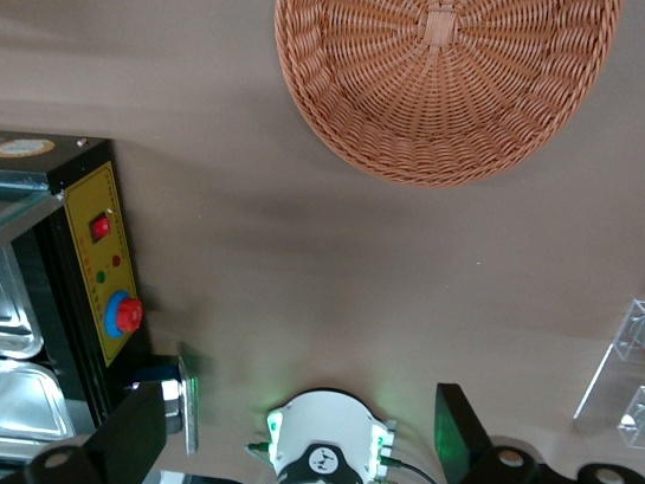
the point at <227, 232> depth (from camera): 58.4 centimeters
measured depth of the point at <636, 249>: 53.1 centimeters
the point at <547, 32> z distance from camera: 42.5 centimeters
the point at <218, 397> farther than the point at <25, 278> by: 24.5 centimeters
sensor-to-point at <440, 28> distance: 43.4 centimeters
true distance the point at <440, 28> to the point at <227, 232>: 33.7 centimeters
